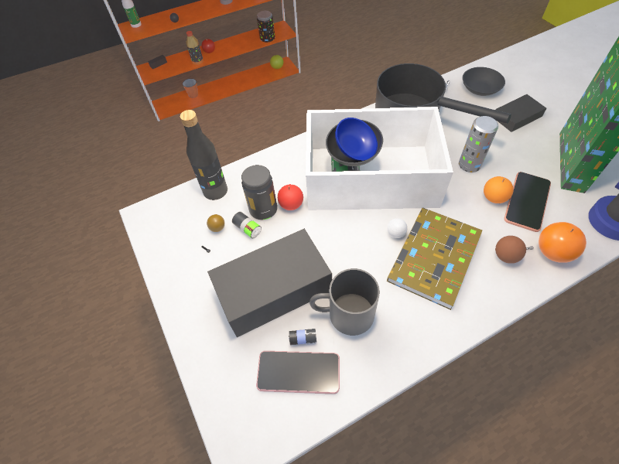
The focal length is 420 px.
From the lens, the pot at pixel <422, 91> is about 113.6 centimeters away.
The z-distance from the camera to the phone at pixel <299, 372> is 74.9 centimeters.
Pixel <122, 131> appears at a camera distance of 235.9 centimeters.
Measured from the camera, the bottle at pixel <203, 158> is 87.4 centimeters away.
